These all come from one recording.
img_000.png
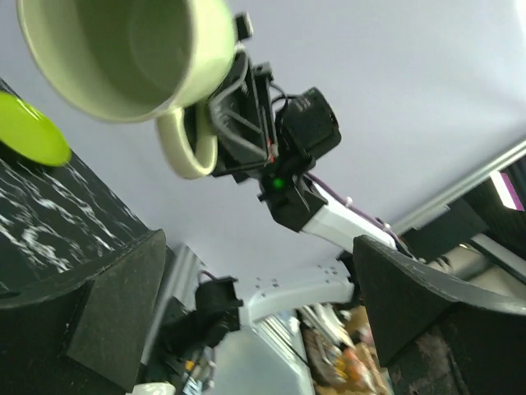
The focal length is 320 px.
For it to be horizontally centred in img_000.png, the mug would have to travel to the right.
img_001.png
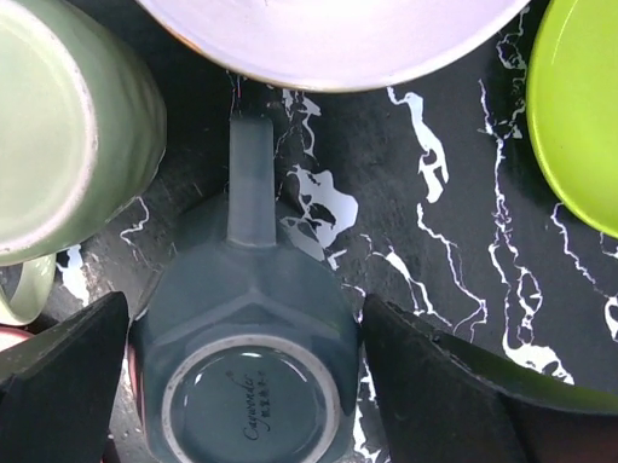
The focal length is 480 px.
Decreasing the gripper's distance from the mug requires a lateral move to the left.
